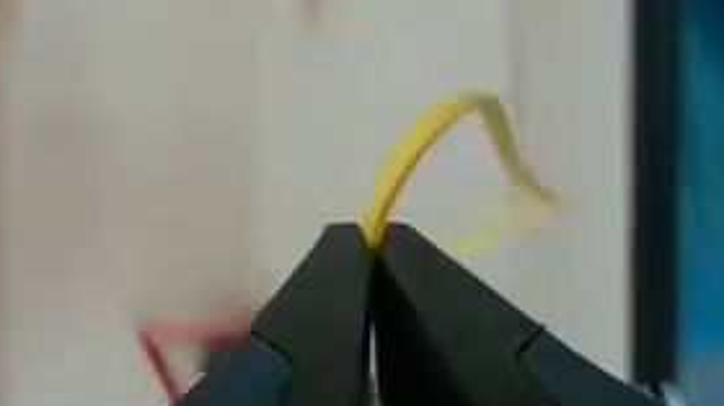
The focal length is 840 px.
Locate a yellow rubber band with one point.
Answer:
(453, 153)

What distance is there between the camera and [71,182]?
244 mm

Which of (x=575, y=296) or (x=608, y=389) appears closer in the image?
(x=608, y=389)

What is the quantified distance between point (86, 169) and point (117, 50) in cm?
3.7

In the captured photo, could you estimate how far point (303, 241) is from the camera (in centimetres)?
27.1

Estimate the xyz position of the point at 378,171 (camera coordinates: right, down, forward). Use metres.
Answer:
(0.005, -0.011, 0.278)

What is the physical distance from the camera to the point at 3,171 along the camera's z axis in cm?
23.7

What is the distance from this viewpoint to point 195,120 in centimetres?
25.6

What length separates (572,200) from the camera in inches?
12.04

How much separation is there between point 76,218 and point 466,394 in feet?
0.66

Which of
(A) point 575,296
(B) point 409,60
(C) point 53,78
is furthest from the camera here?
(A) point 575,296

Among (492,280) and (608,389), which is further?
(492,280)

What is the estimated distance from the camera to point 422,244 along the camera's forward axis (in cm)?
10.0

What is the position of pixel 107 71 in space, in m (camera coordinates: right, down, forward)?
(-0.077, -0.040, 0.245)

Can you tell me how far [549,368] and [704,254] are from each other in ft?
1.47

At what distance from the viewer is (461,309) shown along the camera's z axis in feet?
0.27

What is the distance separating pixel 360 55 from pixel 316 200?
49 mm

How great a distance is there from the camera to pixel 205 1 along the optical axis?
253mm
